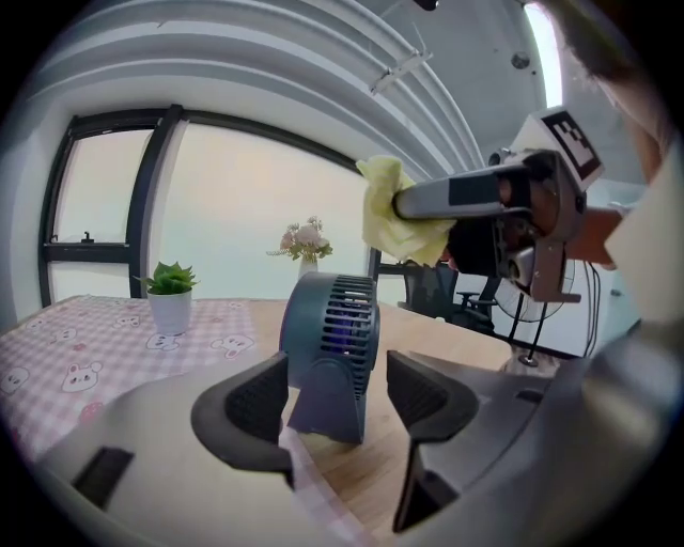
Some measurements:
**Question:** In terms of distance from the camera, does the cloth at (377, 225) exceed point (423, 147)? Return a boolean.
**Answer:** False

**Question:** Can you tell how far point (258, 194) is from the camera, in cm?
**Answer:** Around 90.7 cm

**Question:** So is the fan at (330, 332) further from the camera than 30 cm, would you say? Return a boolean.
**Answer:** False

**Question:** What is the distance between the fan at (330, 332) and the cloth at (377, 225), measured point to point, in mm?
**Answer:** Around 98 mm

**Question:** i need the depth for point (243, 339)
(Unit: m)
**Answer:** Around 0.315 m

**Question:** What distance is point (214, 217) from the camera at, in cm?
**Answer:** Around 78.1 cm

